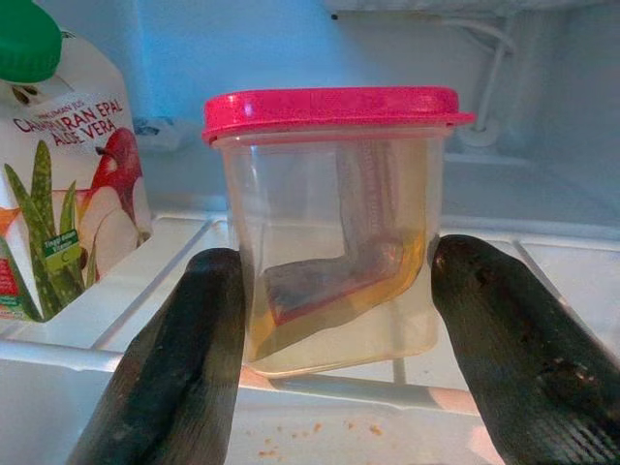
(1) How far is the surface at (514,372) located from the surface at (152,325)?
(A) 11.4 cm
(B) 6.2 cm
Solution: B
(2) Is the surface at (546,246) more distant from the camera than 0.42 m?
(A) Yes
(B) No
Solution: B
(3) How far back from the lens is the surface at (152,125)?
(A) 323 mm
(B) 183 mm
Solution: A
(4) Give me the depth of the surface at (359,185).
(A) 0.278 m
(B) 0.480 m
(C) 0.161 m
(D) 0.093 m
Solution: D
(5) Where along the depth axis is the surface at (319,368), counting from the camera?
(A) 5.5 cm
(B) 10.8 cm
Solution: B
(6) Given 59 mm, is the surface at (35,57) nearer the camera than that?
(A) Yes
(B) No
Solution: B
